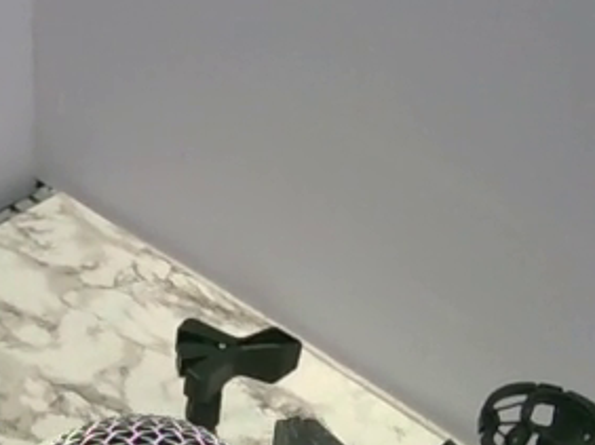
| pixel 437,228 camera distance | 0.725 meters |
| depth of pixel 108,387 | 0.754 meters |
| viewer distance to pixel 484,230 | 0.701 meters |
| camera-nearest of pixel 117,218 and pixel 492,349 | Pixel 492,349 |
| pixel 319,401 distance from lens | 0.796 meters |
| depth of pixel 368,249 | 0.775 meters |
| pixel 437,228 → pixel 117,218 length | 0.399 meters |
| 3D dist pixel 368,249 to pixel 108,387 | 0.272 meters |
